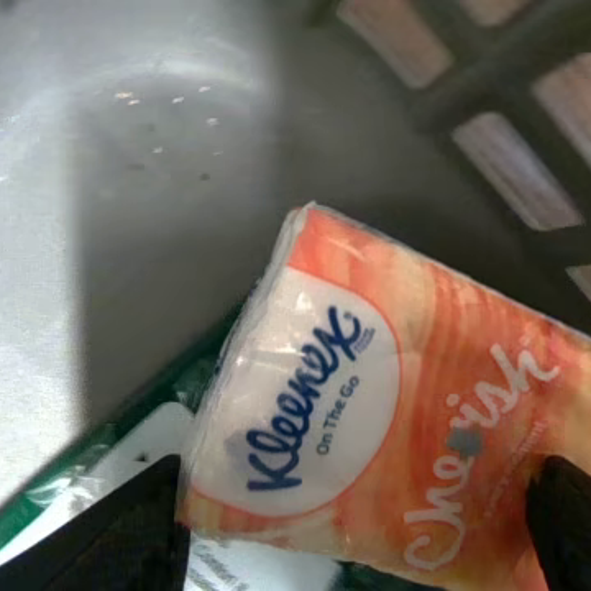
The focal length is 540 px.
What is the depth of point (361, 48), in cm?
9.9
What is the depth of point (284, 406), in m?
0.082
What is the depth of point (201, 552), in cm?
10.2
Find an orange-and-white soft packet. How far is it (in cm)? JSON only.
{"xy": [404, 386], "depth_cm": 8.7}
